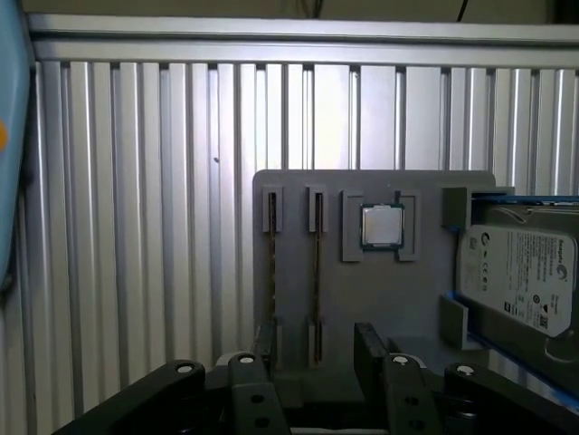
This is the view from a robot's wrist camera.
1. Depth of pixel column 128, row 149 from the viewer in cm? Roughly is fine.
30
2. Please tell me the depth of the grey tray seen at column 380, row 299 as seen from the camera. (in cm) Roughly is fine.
30
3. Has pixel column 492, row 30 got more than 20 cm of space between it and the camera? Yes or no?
Yes
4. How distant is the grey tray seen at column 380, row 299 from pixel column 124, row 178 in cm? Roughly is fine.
24
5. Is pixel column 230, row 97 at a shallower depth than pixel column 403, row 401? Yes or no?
No
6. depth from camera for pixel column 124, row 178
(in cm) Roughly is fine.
30
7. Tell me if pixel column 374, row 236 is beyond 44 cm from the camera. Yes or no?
No
